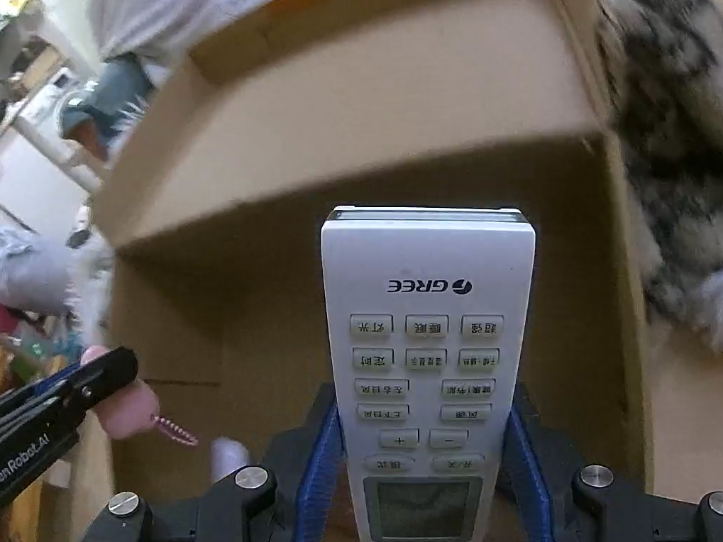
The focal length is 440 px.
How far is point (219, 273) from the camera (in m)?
0.290
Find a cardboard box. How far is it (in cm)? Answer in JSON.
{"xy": [433, 72], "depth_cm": 18.7}
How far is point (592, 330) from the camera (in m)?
0.218
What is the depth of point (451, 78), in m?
0.179
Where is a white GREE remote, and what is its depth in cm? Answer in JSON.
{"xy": [426, 290], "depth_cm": 9.2}
